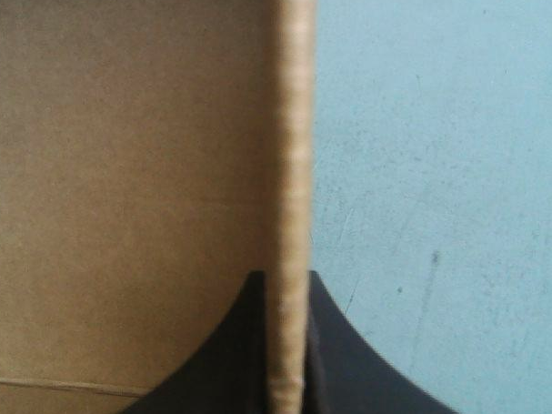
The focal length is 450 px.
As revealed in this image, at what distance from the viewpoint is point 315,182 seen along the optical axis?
13.55 inches

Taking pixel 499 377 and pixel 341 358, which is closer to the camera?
pixel 341 358

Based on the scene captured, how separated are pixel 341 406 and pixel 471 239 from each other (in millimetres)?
314

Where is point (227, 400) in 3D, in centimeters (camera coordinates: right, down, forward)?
(-0.7, 2.8, 6.6)

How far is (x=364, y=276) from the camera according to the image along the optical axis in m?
0.335

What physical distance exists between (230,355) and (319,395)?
18 mm

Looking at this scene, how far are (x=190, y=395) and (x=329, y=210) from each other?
279mm

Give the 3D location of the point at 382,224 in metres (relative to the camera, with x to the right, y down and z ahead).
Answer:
(0.081, 0.013, 0.342)

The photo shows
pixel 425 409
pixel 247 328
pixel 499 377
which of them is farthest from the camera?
pixel 499 377

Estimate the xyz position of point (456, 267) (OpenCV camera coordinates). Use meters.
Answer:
(0.136, 0.045, 0.341)

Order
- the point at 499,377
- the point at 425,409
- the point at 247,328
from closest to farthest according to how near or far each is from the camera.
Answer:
the point at 425,409 < the point at 247,328 < the point at 499,377

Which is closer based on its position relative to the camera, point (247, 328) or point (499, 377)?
point (247, 328)

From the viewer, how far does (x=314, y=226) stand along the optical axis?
1.109 feet

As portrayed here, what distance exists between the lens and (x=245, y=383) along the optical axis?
72 millimetres

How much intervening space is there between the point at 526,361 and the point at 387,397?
0.325 meters

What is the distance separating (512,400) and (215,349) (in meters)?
0.324

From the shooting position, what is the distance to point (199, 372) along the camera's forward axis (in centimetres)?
7.5

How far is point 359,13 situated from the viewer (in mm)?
368

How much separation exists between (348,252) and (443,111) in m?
0.139

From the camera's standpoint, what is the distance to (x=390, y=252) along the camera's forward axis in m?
0.340

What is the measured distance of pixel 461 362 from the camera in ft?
1.085

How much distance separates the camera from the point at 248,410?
65 millimetres
